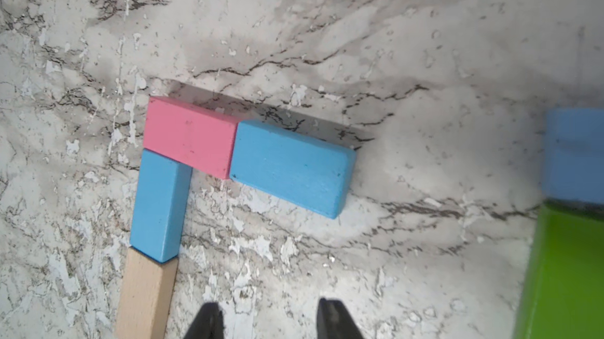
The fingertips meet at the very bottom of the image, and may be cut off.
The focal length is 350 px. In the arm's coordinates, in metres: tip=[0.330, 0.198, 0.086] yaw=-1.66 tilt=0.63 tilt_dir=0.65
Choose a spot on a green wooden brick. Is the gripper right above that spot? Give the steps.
Green wooden brick: at (596, 260)
Spot straight below the gripper: (338, 237)
Error right in the image ≈ 0.088 m
Error up in the image ≈ 0.010 m, after correcting for the viewing angle (in raw pixels, the point is below the landing spot)
Image right, in the arm's axes = (cos(yaw), sin(yaw)) = (cos(-1.66), sin(-1.66)) = (-0.089, -0.996)
Image up, in the arm's axes = (-sin(yaw), cos(yaw)) = (0.996, -0.089)
Move = error right * image right + error up * image up = 0.088 * (-0.089, -0.996) + 0.010 * (0.996, -0.089) = (0.002, -0.089) m
Goal = tip + move = (0.330, 0.198) + (0.002, -0.089) = (0.332, 0.109) m
Length of the move = sqrt(0.002^2 + (-0.089)^2) = 0.089 m
Lined up (within 0.02 m)? 0.089 >= 0.02, so no
